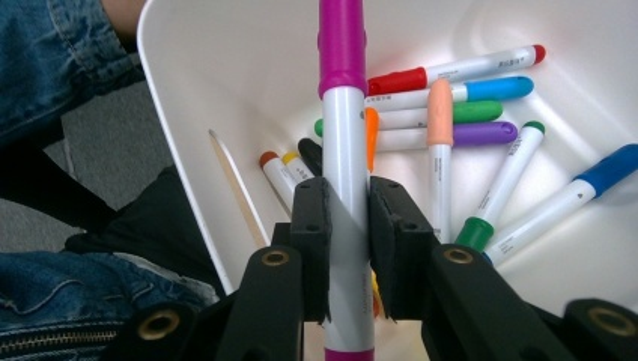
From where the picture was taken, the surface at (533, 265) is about 21.4 cm away.
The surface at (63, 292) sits 23.3 cm from the camera.
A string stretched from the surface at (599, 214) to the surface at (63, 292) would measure 37.6 cm.
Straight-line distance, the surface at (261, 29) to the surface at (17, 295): 23.6 cm.
